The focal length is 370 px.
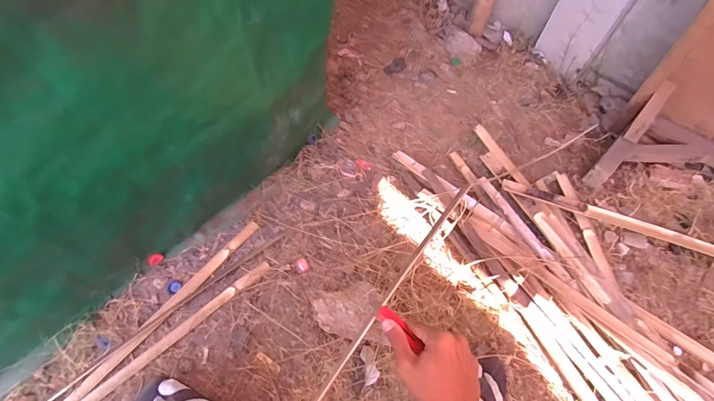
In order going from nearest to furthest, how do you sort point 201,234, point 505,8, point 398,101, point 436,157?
point 201,234 → point 436,157 → point 398,101 → point 505,8

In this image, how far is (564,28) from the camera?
1163 millimetres

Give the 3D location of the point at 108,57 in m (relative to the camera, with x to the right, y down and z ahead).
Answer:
(-0.295, -0.169, 0.437)

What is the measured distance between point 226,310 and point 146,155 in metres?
0.407

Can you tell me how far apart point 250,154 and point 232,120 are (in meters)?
0.129

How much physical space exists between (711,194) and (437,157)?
0.744m

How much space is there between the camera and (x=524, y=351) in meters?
0.789

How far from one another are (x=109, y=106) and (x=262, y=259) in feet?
1.631

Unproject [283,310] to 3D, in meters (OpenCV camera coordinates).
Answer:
(-0.167, 0.250, 0.830)

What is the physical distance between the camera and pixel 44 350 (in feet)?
2.353

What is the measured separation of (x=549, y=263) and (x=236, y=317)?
73.4 cm

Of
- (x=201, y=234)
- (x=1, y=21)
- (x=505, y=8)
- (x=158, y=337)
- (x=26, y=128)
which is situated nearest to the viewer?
(x=1, y=21)

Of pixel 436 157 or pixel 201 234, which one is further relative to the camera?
pixel 436 157

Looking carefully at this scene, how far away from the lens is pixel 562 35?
1177 mm

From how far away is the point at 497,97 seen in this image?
3.929ft

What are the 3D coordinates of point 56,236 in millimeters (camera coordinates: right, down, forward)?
(-450, 55, 545)

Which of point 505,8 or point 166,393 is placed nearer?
point 166,393

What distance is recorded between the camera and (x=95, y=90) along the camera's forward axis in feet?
1.467

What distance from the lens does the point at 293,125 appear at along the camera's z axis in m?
0.872

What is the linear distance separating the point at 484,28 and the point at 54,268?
57.14 inches

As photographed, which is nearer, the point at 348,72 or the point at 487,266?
the point at 487,266

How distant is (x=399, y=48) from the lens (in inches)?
52.68

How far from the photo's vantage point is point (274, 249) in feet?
2.967
